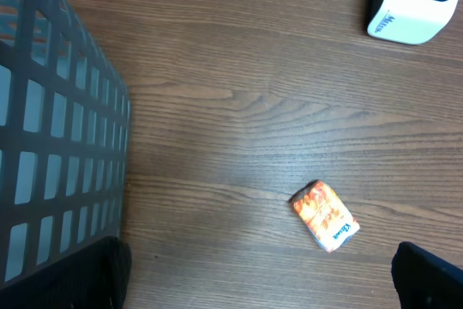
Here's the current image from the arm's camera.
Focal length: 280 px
**Question:** Is the small orange packet's width under 8 centimetres? (yes/no)
**Answer:** yes

**Question:** camera to the small orange packet distance pls
Roughly is fine. Spell it out.
**Answer:** thirty-four centimetres

**Question:** What's the overall length of the small orange packet? Roughly is fine. Spell it out.
**Answer:** eight centimetres

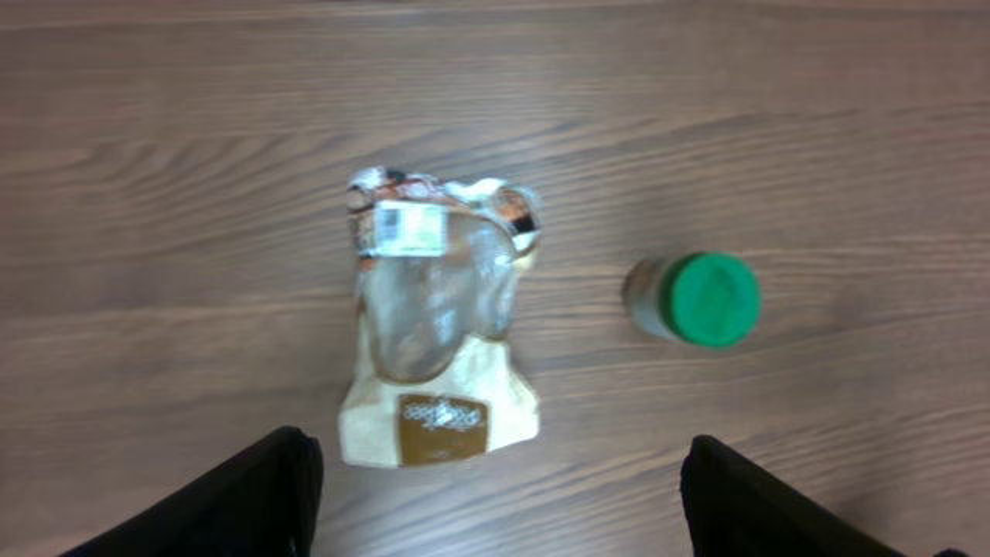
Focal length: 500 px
**Question:** Is the jar's width under 8 centimetres? (yes/no)
**Answer:** yes

**Question:** camera to the jar distance pls
Roughly is fine. Spell it out.
**Answer:** thirty-four centimetres

**Question:** What's the overall length of the jar? Roughly is fine. Spell it out.
**Answer:** ten centimetres

